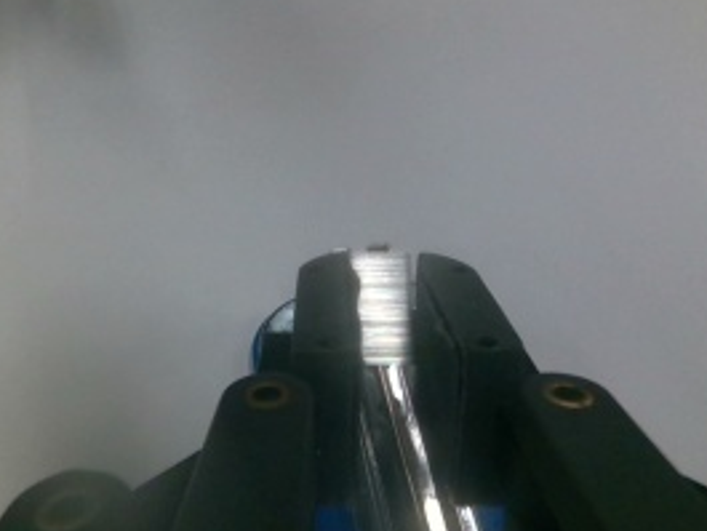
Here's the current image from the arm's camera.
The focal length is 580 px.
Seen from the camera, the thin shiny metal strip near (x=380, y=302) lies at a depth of 9.7 centimeters.
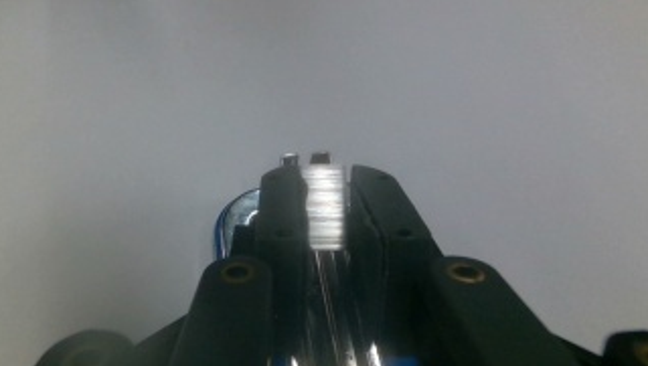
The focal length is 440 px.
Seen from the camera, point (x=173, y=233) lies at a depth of 15.1 centimeters.
